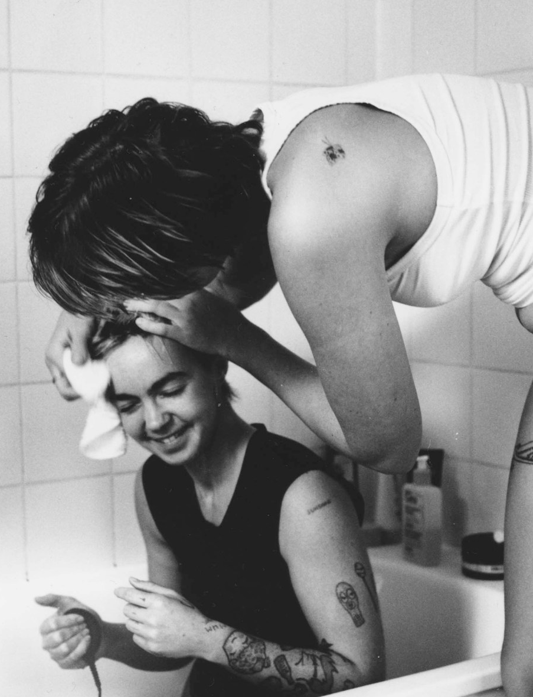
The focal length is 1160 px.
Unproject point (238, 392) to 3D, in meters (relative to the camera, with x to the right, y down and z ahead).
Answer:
(-0.05, 0.08, 1.99)

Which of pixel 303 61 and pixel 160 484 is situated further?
pixel 303 61

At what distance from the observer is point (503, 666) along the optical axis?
1262mm

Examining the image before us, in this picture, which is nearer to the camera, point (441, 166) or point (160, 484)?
point (441, 166)

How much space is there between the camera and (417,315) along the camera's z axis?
2.04 meters

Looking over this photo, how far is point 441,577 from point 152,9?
38.6 inches

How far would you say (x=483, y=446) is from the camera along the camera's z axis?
1.92m

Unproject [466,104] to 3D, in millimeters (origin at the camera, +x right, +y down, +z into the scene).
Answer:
(180, -220, 1067)

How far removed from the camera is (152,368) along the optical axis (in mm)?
1445

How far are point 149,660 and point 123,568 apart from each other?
350mm

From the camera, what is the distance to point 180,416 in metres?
1.46

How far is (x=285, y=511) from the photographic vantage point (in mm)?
1314

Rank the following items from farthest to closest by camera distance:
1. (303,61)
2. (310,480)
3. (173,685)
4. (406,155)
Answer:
(303,61), (173,685), (310,480), (406,155)

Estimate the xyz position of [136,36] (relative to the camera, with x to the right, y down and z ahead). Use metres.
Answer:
(-0.20, -0.48, 1.81)

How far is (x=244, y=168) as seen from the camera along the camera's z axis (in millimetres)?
1116

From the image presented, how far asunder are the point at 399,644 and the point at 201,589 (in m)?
0.48

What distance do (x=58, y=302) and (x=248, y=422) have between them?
82 centimetres

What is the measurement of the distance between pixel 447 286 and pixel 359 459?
0.61 ft

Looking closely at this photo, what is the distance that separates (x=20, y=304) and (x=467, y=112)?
0.91 meters

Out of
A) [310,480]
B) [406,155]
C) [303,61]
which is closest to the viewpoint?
[406,155]

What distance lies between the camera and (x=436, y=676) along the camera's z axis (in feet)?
4.08

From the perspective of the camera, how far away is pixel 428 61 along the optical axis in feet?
6.53

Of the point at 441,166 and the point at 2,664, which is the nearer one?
the point at 441,166
